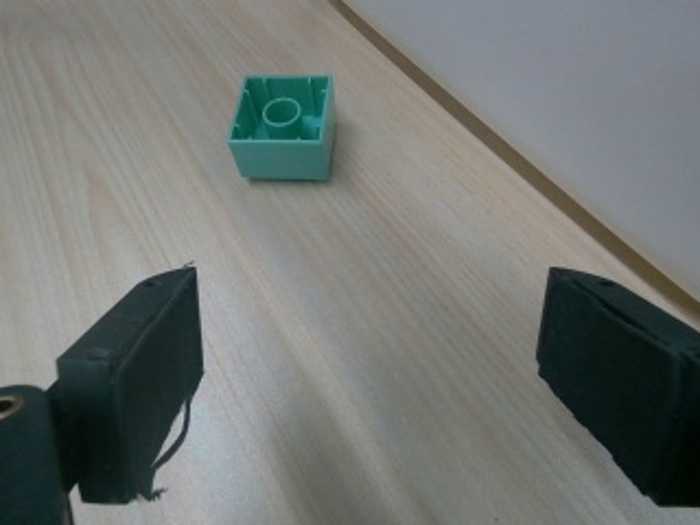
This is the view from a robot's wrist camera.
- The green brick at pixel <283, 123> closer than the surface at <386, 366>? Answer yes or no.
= No
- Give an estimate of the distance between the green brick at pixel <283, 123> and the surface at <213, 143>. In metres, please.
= 0.034
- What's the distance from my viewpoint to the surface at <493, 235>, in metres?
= 0.156
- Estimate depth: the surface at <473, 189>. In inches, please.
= 6.5
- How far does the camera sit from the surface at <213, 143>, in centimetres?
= 18.3
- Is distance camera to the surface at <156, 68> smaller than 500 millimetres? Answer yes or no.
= Yes
